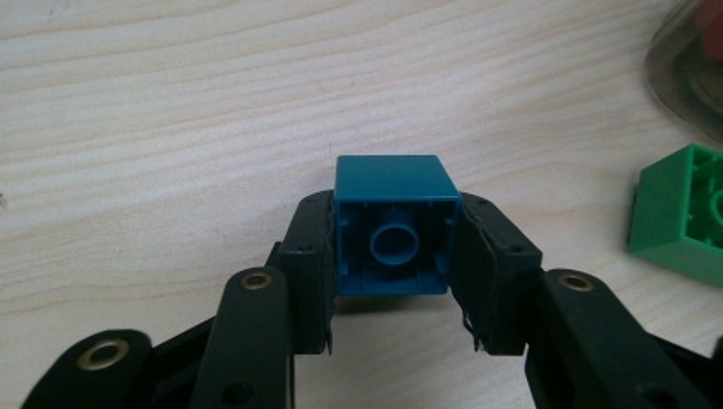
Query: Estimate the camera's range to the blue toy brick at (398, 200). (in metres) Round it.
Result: about 0.08 metres
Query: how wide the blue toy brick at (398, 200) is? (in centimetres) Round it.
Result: about 3 centimetres
